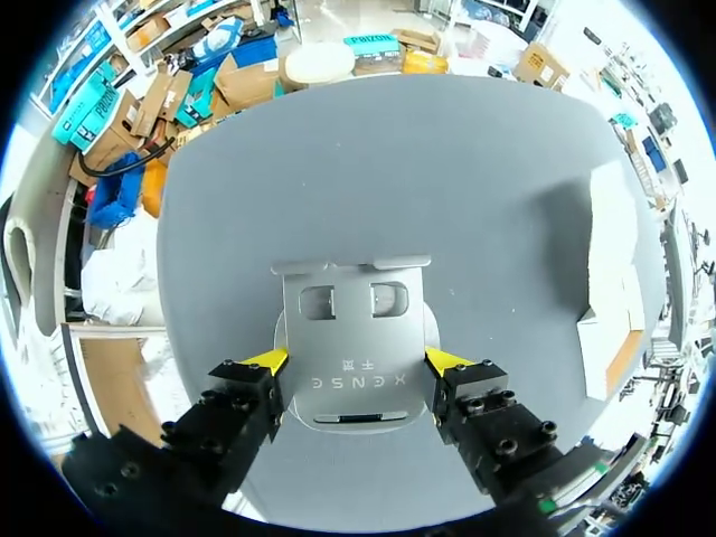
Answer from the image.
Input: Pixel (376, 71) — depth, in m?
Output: 1.257
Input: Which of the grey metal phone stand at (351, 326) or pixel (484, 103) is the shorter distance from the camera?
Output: grey metal phone stand at (351, 326)
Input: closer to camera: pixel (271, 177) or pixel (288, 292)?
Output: pixel (288, 292)
